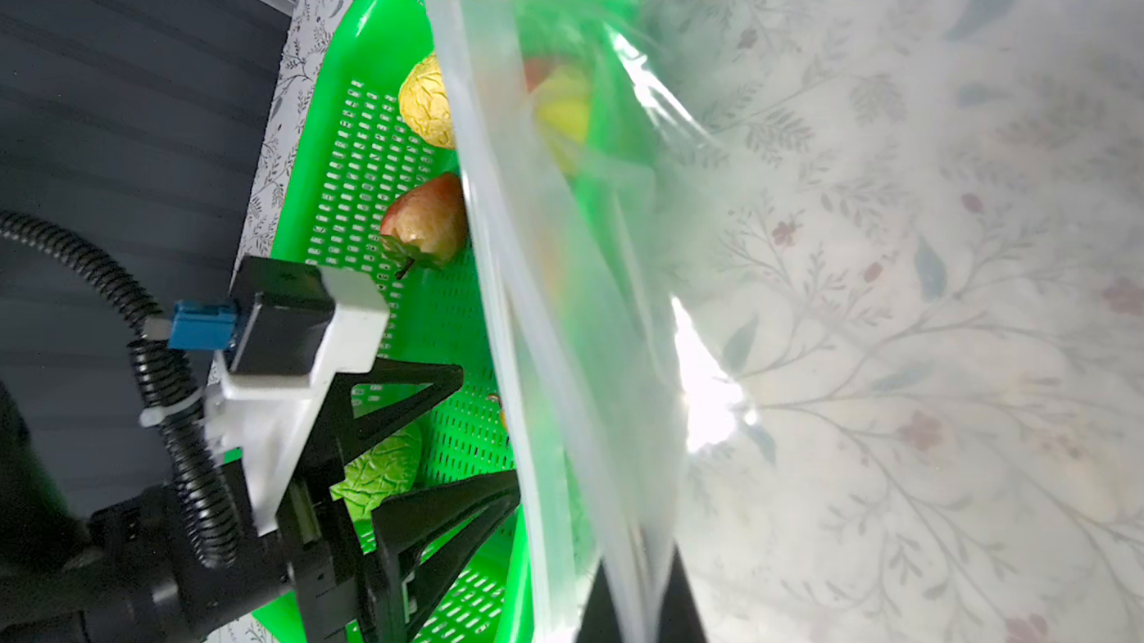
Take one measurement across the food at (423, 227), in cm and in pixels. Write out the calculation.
Physical size ≈ 5.1 cm
Edge pixels: (415, 189), (433, 266)
Size in pixels = √((433 − 415)² + (266 − 189)²) = 79 px
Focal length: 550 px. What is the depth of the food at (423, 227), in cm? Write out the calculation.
Depth = focal length × physical size / size in pixels = 550 × 5.1 / 79 = 35.5 cm
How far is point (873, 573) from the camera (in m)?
0.235
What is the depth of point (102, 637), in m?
0.187
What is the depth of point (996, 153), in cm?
24.4
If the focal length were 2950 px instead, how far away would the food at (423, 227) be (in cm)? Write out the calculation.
Depth = focal length × physical size / size in pixels = 2950 × 5.1 / 79 = 190.4 cm
